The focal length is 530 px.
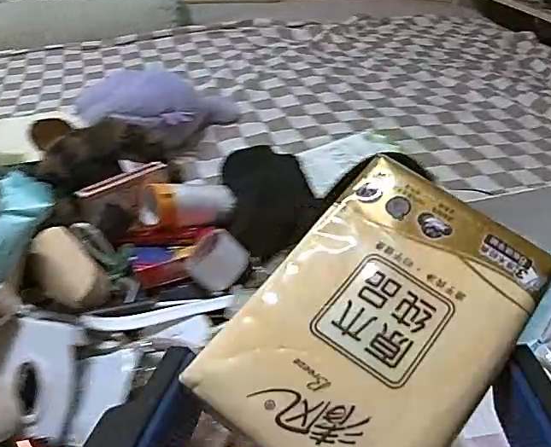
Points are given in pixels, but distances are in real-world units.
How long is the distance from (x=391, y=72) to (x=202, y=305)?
2.370 ft

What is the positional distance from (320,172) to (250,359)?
1.455 ft

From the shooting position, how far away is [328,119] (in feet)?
2.51

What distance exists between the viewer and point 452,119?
79.3 cm

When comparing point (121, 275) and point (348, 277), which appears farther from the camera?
point (121, 275)

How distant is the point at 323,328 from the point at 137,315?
11.46 inches

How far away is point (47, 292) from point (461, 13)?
1.41 m

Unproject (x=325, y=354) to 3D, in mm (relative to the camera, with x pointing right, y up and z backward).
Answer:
(9, -26, -100)

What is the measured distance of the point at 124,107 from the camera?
599mm

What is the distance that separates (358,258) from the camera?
0.11 m

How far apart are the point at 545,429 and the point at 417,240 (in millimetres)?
48

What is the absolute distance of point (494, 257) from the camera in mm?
105

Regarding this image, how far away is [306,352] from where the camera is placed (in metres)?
0.10

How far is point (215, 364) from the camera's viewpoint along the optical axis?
0.10 meters

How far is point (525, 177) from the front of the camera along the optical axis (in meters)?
0.65

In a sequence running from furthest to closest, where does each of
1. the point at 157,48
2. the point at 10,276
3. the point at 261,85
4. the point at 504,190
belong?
the point at 157,48 → the point at 261,85 → the point at 504,190 → the point at 10,276

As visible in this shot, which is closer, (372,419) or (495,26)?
(372,419)

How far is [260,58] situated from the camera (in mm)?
973

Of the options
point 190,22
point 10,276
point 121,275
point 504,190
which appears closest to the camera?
point 10,276

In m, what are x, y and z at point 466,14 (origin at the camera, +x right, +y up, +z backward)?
(0.550, 0.625, -1.392)

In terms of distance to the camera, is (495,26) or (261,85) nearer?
(261,85)

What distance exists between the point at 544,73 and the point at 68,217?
3.372 feet

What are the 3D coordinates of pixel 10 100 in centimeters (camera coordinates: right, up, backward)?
(-45.1, 20.3, -78.8)
